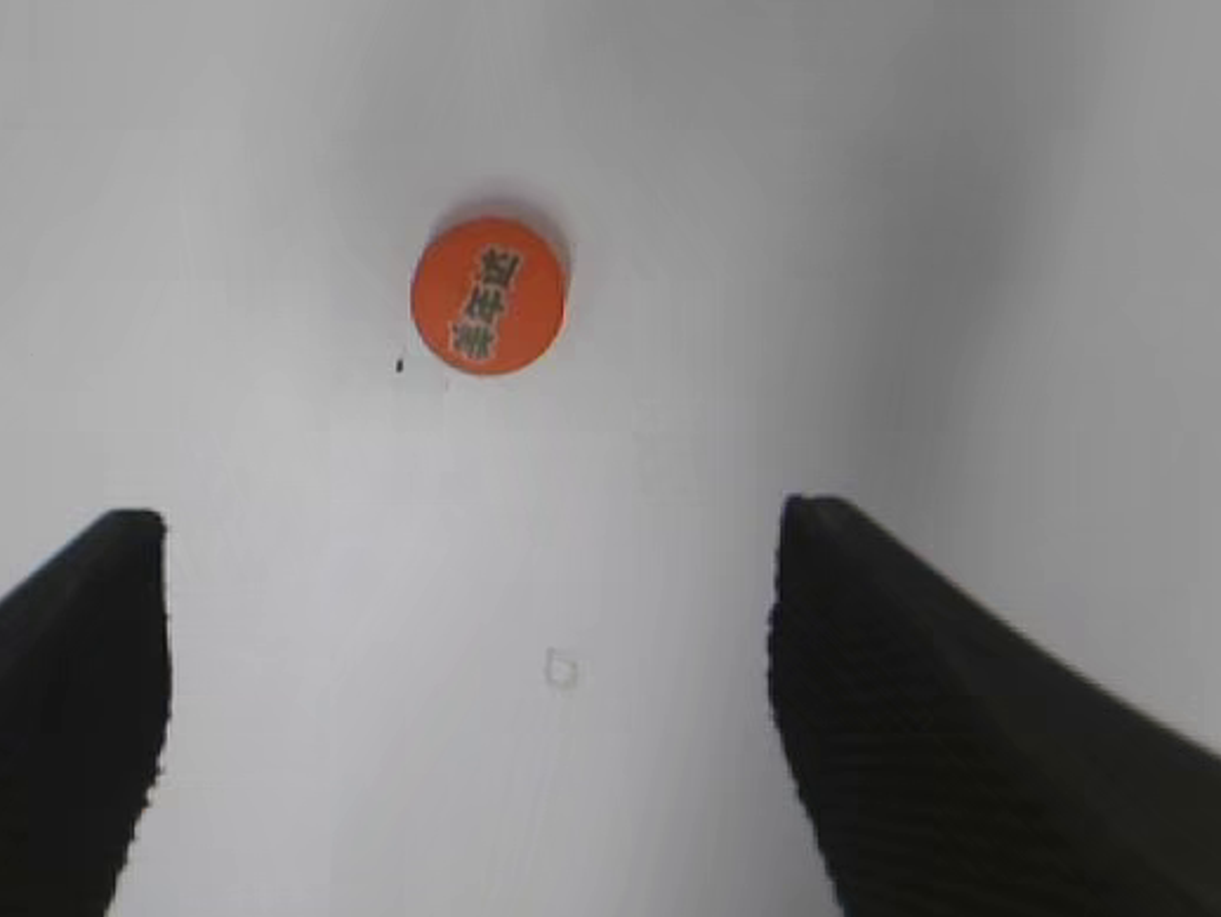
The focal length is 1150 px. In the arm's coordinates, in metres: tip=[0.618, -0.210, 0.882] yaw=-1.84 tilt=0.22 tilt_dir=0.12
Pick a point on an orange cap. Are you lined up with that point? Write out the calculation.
Orange cap: at (489, 281)
Going straight down, the gripper lands at: (507, 378)
Gap right in the image ≈ -0.004 m
Gap up in the image ≈ 0.018 m
Image right, in the arm's axes = (cos(yaw), sin(yaw)) = (cos(-1.84), sin(-1.84)) = (-0.266, -0.964)
Image up, in the arm's axes = (-sin(yaw), cos(yaw)) = (0.964, -0.266)
Move = gap right * image right + gap up * image up = -0.004 * (-0.266, -0.964) + 0.018 * (0.964, -0.266) = (0.018, -0.001) m
Target = tip + move = (0.618, -0.210) + (0.018, -0.001) = (0.636, -0.211) m
Length of the move = sqrt(0.018^2 + (-0.001)^2) = 0.018 m
Lined up (within 0.02 m)? 0.018 < 0.02, so yes
